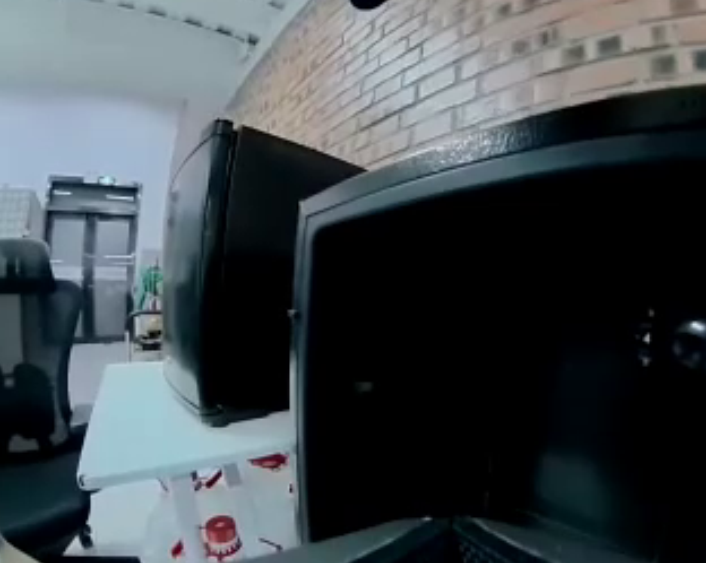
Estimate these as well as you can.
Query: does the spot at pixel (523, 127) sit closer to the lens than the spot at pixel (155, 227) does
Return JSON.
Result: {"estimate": true}
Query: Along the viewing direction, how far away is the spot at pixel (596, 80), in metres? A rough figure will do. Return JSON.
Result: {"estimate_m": 0.42}
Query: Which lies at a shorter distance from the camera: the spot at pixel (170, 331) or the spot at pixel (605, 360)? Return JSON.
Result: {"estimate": "spot at pixel (605, 360)"}
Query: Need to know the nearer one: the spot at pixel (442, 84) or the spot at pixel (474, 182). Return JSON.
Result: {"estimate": "spot at pixel (474, 182)"}
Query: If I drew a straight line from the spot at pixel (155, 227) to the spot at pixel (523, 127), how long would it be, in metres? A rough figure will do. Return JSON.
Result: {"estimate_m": 6.22}
